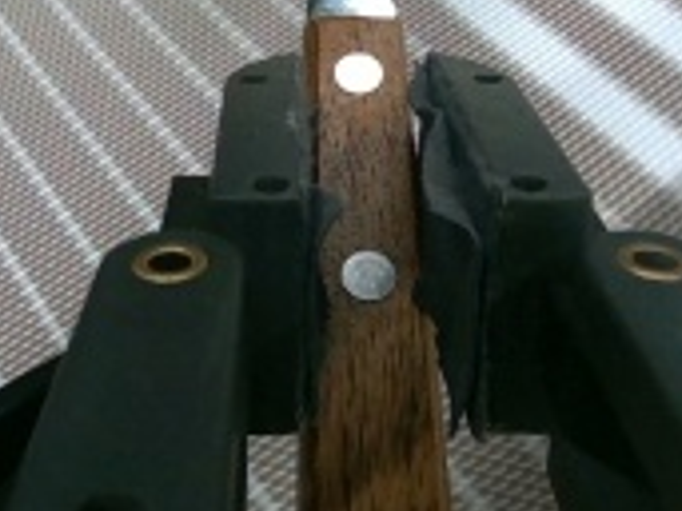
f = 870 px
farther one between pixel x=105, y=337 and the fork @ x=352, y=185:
The fork @ x=352, y=185.
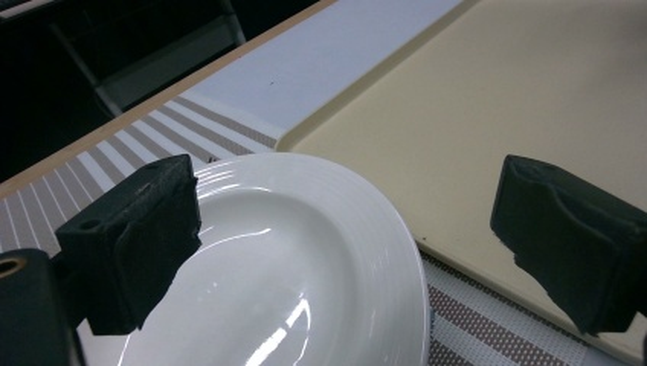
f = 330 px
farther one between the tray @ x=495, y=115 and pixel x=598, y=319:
The tray @ x=495, y=115.
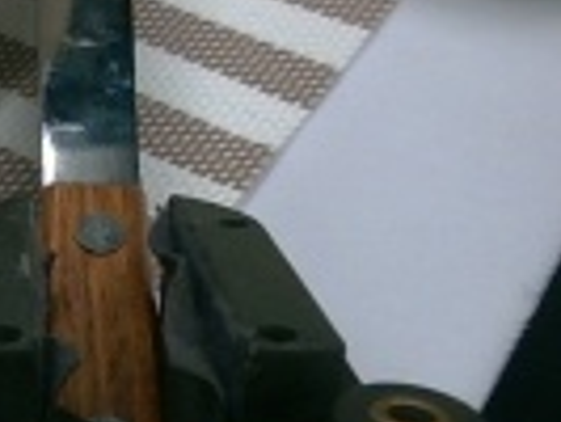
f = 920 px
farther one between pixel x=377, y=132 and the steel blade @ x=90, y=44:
Pixel x=377, y=132.
